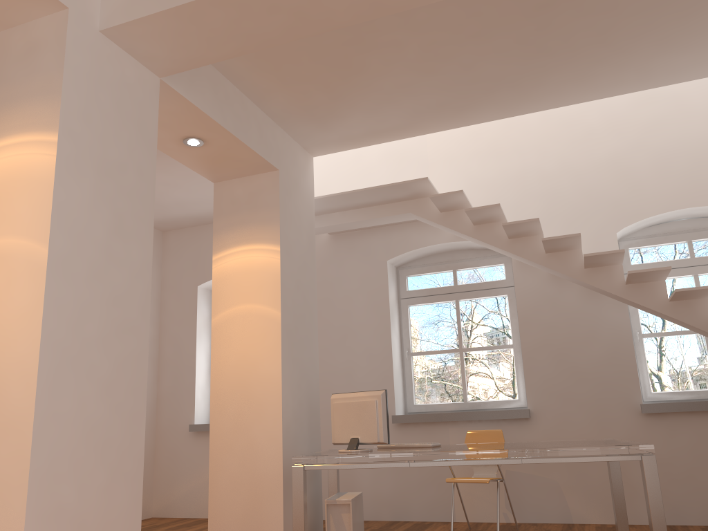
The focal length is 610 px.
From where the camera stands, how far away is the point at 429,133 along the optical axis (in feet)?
17.7

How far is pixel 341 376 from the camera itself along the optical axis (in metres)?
6.51

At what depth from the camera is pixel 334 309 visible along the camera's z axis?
6709 millimetres

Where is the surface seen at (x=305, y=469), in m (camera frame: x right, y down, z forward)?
(-0.32, 1.34, 4.02)

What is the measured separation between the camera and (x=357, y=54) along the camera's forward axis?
4.20 meters

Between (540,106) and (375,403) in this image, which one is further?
(540,106)

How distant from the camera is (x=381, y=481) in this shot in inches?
241

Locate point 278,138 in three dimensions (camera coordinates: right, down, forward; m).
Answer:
(-0.63, -1.06, 5.13)

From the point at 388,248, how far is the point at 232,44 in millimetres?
3579

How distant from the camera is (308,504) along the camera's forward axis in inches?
188

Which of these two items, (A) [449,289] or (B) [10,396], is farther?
(A) [449,289]

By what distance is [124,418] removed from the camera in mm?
3037

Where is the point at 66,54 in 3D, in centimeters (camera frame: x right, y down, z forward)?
(-140, -103, 298)

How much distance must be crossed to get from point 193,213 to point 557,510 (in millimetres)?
4939

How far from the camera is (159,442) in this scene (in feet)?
23.4

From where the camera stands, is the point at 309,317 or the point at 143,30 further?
the point at 309,317

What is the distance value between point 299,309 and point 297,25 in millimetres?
2477

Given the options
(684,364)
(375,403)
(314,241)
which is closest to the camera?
(375,403)

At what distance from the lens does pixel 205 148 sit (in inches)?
181

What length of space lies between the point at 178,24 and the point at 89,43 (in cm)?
46

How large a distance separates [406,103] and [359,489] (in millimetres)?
3795

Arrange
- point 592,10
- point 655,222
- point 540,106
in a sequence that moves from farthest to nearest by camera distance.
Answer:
point 655,222, point 540,106, point 592,10

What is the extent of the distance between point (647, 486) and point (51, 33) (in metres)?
4.09
